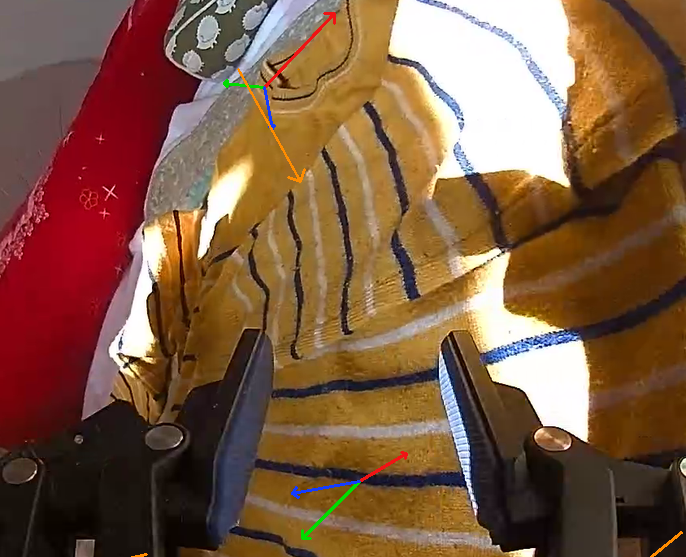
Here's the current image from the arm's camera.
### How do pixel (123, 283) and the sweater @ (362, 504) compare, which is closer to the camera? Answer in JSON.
{"estimate": "sweater @ (362, 504)"}

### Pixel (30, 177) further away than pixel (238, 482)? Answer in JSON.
{"estimate": true}

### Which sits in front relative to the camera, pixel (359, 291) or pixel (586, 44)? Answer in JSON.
{"estimate": "pixel (586, 44)"}

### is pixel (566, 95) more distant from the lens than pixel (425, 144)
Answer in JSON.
{"estimate": false}

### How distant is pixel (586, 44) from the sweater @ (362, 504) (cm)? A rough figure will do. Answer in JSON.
{"estimate_cm": 18}

